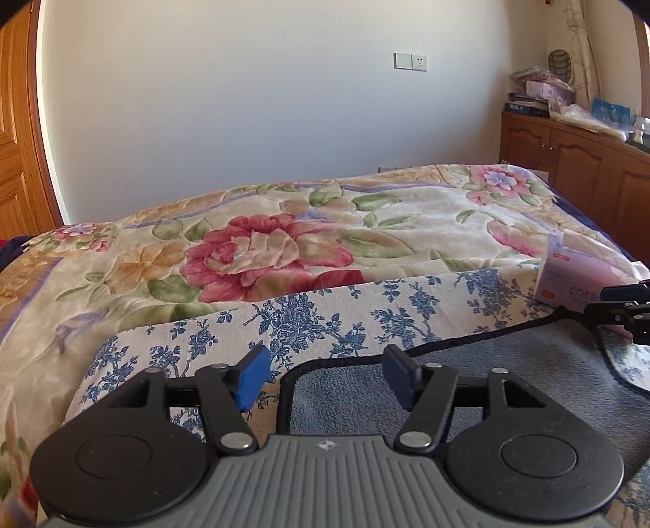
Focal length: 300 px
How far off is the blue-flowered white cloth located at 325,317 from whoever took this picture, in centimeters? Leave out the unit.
29
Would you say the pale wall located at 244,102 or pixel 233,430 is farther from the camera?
pale wall located at 244,102
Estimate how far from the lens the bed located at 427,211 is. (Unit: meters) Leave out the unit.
0.56
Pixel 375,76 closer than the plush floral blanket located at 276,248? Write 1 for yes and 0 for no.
0
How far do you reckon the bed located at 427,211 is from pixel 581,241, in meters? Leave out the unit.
0.35
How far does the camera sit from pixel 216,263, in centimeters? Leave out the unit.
44
